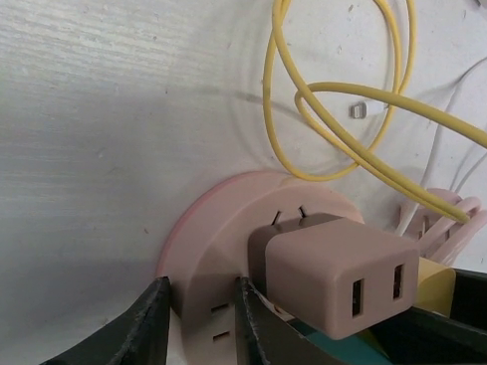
### Could you estimate how far the round pink socket seen at (204, 254) is from the fingertips of the gripper? Use millimeters.
16 mm

